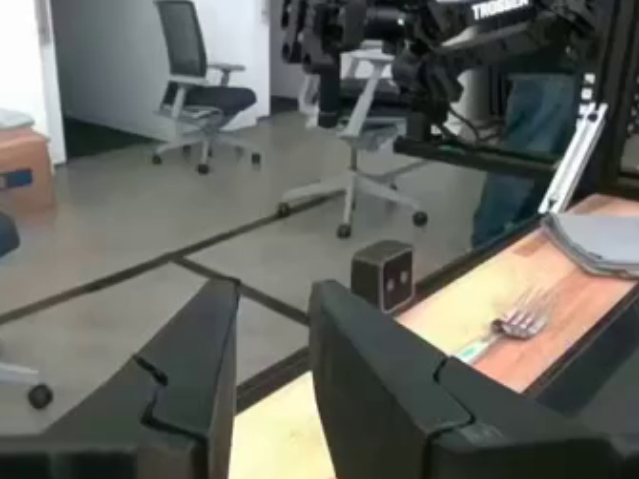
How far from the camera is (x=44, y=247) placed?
2.578 meters

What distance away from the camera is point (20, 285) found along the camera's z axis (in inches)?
88.97

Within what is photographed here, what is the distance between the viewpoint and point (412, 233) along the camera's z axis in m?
2.845

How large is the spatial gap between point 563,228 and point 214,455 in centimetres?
61.6

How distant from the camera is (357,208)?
123.17 inches

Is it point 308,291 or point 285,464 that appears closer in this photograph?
point 285,464

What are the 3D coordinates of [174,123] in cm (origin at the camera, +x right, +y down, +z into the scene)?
(-93.9, -75.2, 390.7)

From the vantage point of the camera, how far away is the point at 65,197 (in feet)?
10.398

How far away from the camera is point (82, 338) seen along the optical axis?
1963mm

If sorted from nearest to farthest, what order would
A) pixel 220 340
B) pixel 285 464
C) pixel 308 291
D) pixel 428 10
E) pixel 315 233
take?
pixel 220 340
pixel 285 464
pixel 428 10
pixel 308 291
pixel 315 233

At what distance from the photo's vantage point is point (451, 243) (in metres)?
2.771

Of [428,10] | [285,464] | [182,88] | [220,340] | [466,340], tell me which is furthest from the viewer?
[182,88]

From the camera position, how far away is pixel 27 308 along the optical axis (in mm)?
2115

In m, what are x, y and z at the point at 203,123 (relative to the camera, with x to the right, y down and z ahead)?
(-0.692, -0.689, 3.599)

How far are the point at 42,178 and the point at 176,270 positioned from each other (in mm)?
1058

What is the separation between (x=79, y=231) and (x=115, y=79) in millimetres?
1768

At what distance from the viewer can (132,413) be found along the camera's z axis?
0.061 m

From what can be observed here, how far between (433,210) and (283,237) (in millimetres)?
801

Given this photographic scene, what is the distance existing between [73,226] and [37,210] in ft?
1.054

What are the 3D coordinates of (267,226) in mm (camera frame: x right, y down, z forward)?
(-247, -64, 2897)

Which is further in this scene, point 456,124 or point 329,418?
point 456,124

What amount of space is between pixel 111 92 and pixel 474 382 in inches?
176.87

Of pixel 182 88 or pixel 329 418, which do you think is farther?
pixel 182 88
